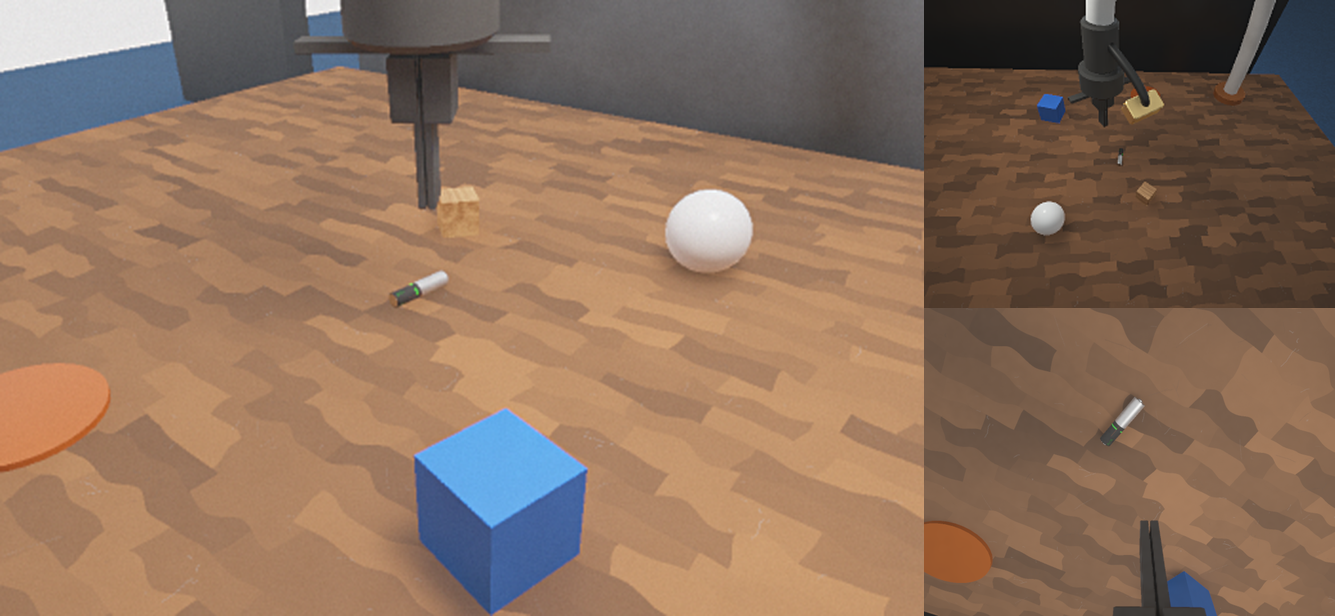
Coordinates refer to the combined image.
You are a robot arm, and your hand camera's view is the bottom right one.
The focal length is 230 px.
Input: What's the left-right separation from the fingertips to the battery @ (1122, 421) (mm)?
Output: About 17 millimetres to the left, I think.
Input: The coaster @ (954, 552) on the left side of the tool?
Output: Yes.
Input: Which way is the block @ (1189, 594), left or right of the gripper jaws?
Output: Confirmed: right.
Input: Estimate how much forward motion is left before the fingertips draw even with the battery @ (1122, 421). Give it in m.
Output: The battery @ (1122, 421): 0.075 metres.
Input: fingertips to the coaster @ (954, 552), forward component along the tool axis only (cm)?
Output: The coaster @ (954, 552) is 7.7 centimetres ahead.
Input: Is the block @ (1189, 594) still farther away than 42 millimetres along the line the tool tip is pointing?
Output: Yes.
